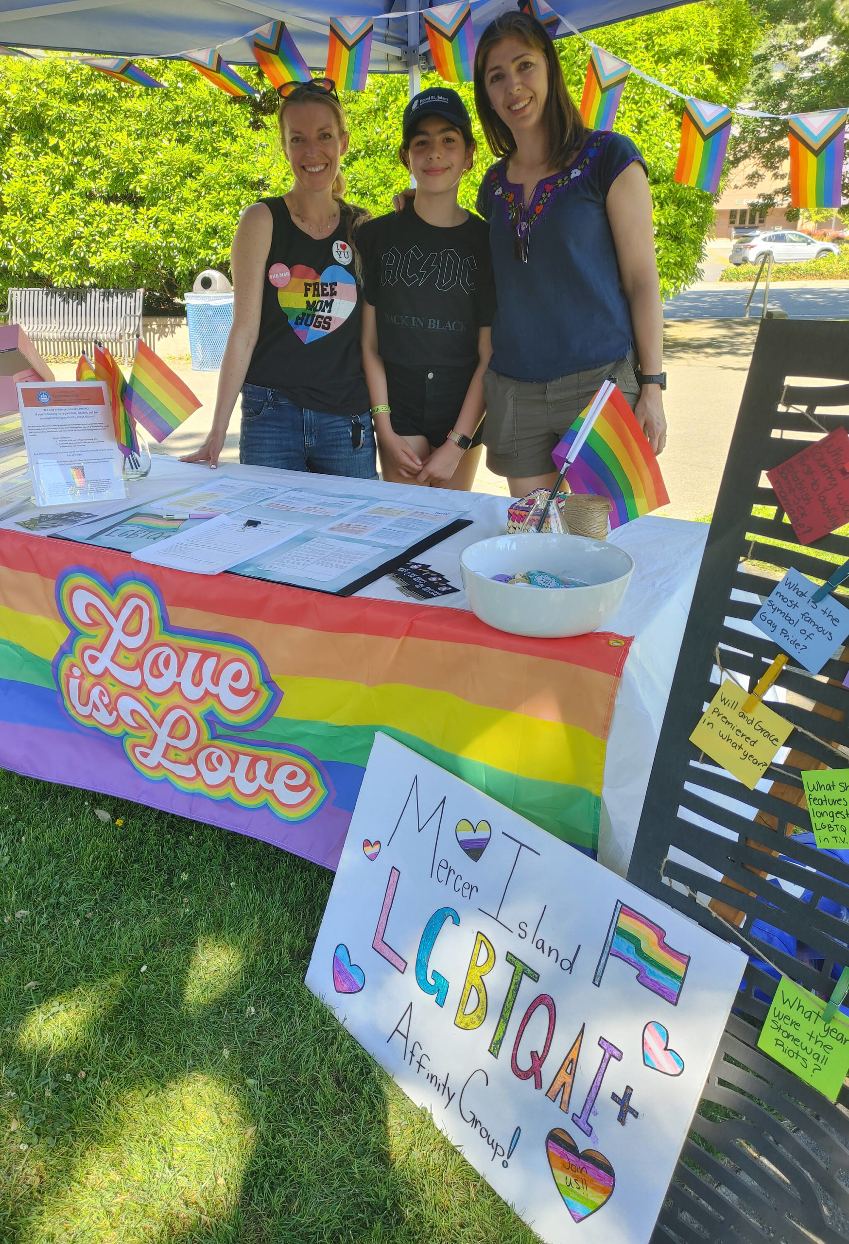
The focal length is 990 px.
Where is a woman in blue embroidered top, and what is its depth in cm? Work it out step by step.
Position in the image: (560, 259)
Endpoints: (534, 20), (553, 483)
Span in pixels = √((553 − 534)² + (483 − 20)²) = 463 px
Real span ≈ 92.2 cm
Depth = focal length × real span ÷ span in pixels = 990 × 92.2 ÷ 463 = 197.1 cm
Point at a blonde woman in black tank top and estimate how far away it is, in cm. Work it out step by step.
Position in the image: (300, 310)
Endpoints: (293, 467), (307, 82)
Span in pixels = √((307 − 293)² + (467 − 82)²) = 385 px
Real span ≈ 88.1 cm
Depth = focal length × real span ÷ span in pixels = 990 × 88.1 ÷ 385 = 226.5 cm
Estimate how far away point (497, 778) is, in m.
1.42
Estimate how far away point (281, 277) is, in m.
2.24
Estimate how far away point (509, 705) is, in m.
1.37
